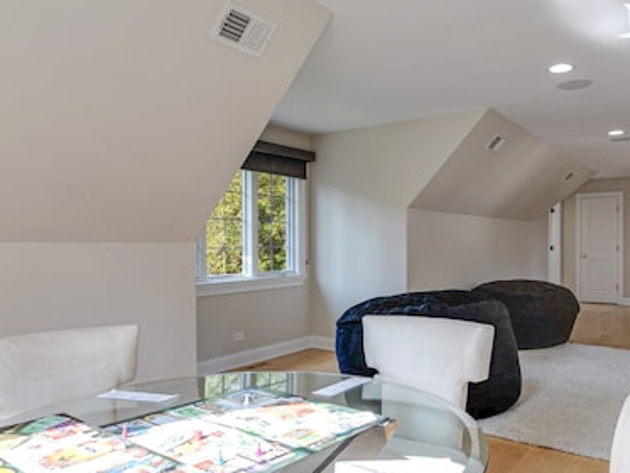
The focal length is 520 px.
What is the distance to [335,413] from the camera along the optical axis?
1481 millimetres

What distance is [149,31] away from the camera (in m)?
2.36

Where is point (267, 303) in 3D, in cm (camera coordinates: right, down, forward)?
(-44, 67, 529)

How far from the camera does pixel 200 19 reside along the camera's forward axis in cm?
242

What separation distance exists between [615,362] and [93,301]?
14.2 feet

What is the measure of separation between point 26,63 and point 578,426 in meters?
3.42

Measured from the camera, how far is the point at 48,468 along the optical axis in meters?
1.13

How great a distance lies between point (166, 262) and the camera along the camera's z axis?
354 centimetres

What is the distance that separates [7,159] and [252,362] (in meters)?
3.05

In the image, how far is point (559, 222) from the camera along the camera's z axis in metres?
9.49

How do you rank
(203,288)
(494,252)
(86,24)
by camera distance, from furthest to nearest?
(494,252) > (203,288) > (86,24)

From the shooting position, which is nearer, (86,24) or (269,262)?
(86,24)

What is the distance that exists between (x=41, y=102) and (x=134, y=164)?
589 mm

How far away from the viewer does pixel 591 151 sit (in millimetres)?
6341

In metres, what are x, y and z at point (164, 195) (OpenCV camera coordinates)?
(-0.85, -0.24, 3.19)

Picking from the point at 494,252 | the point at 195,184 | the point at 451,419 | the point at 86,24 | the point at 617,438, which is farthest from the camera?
the point at 494,252

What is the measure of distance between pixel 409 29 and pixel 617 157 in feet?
17.7

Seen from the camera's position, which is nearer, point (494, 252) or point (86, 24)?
point (86, 24)

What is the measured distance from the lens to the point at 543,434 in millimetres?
2921

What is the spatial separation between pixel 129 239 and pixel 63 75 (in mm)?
1199

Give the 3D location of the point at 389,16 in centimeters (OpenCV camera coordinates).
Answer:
(40, -116, 275)

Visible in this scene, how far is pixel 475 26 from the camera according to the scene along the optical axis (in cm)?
281

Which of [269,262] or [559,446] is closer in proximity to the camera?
[559,446]
